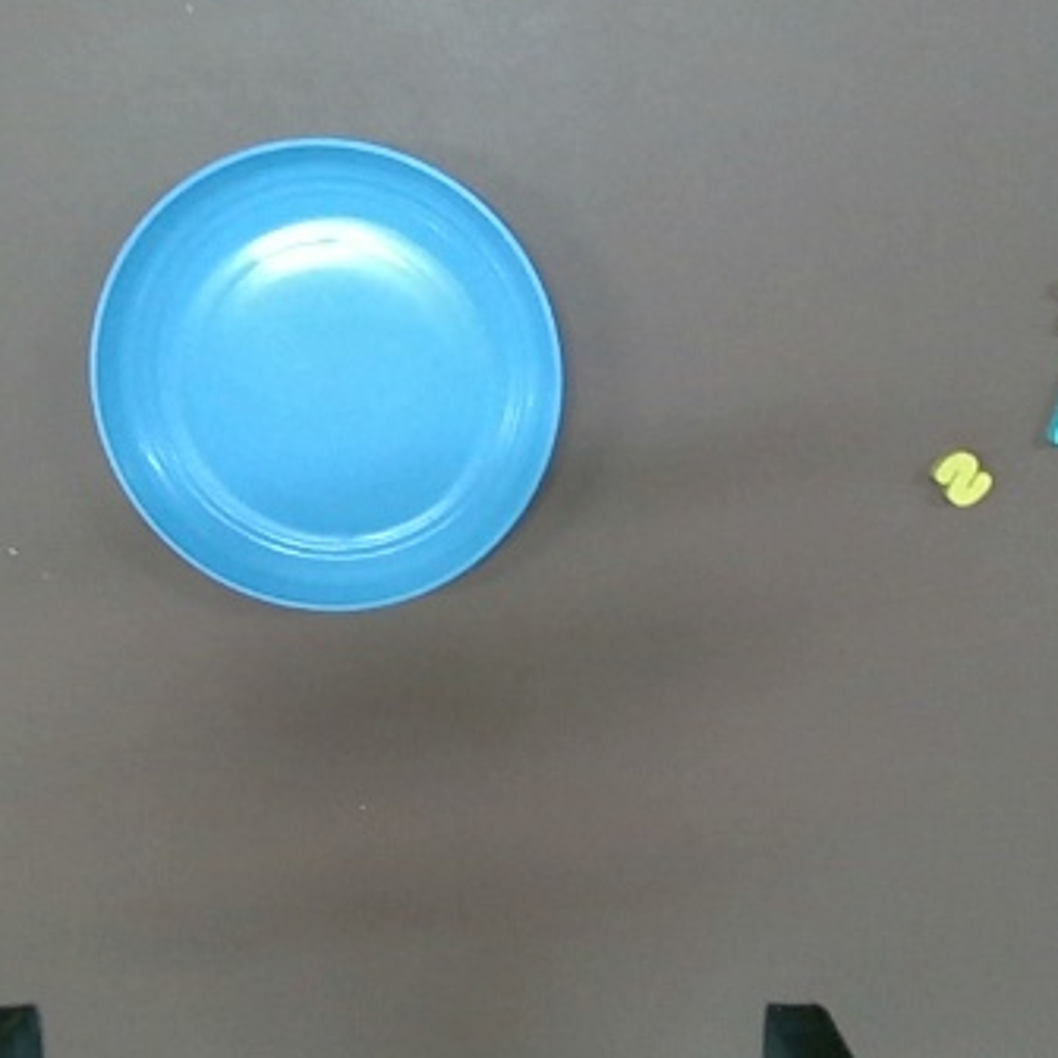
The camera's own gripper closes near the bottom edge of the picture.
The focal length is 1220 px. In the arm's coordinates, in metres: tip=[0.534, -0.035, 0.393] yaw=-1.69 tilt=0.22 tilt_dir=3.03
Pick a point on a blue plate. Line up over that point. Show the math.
Blue plate: at (325, 344)
Where the gripper would land: (457, 442)
Offset right in the picture ~ -0.057 m
Offset up in the picture ~ 0.044 m
Picture right, in the arm's axes = (cos(yaw), sin(yaw)) = (cos(-1.69), sin(-1.69)) = (-0.119, -0.993)
Picture up, in the arm's axes = (-sin(yaw), cos(yaw)) = (0.993, -0.119)
Move = offset right * picture right + offset up * picture up = -0.057 * (-0.119, -0.993) + 0.044 * (0.993, -0.119) = (0.050, 0.051) m
Goal = tip + move = (0.534, -0.035) + (0.050, 0.051) = (0.584, 0.016) m
Length of the move = sqrt(0.050**2 + 0.051**2) = 0.071 m
Lined up before moving (within 0.02 m)? 0.071 >= 0.02, so no
